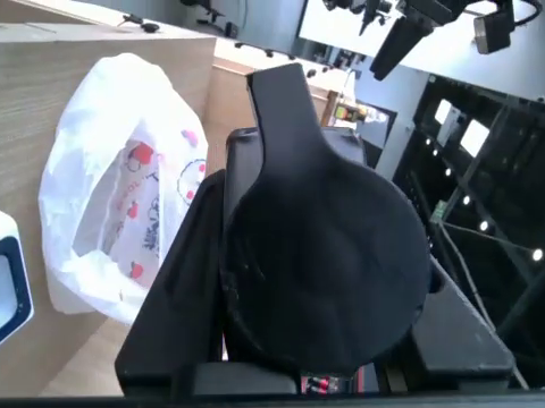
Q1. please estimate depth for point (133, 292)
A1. 53.2 centimeters.

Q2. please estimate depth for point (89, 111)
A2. 36.7 centimeters.

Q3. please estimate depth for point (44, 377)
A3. 49.6 centimeters.

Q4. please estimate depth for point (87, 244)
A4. 48.3 centimeters.

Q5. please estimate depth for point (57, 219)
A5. 34.0 centimeters.

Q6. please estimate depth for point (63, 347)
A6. 52.2 centimeters.

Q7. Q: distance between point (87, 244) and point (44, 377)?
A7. 20.3 centimeters.

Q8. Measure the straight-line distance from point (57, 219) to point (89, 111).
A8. 11.4 centimeters.

